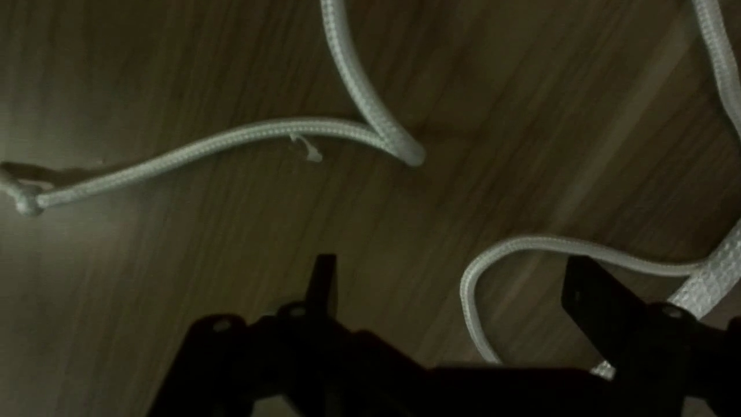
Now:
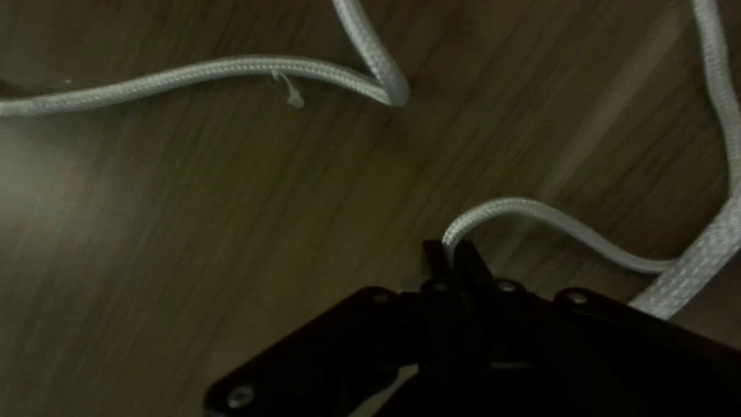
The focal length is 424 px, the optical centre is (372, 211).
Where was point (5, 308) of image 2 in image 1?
[73, 364]
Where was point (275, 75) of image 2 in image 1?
[293, 138]
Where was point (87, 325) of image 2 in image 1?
[147, 371]
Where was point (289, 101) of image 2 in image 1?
[308, 158]
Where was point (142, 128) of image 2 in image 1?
[173, 197]
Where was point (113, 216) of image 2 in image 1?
[158, 276]
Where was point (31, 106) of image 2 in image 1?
[73, 194]
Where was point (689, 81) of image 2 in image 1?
[699, 94]
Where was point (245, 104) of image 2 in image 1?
[267, 165]
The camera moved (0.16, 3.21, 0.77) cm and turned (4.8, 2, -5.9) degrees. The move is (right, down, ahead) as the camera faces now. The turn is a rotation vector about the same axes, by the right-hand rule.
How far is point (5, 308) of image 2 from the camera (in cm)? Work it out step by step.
In image 1: (73, 364)
Lens distortion: small
With the camera's turn undone = (73, 364) rotated by (-4.8, -2, 5.9) degrees = (23, 375)
Disparity in y = 375 - 308 = 67 px
Pixels from centre = 375 - 211 = 164 px
Depth = (focal length * move down - pixels from centre * move ahead) / disparity = (424 * 3.21 - 164 * 0.77) / 67 = (1361.04 - 126.28) / 67 = 1234.76 / 67 = 18.4 cm
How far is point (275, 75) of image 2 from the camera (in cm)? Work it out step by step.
In image 1: (293, 138)
Lens distortion: small
With the camera's turn undone = (293, 138) rotated by (-4.8, -2, 5.9) degrees = (285, 165)
Disparity in y = 165 - 75 = 90 px
Pixels from centre = 165 - 211 = -46 px
Depth = (focal length * move down - pixels from centre * move ahead) / disparity = (424 * 3.21 - (-46) * 0.77) / 90 = (1361.04 - (-35.42)) / 90 = 1396.46 / 90 = 15.5 cm
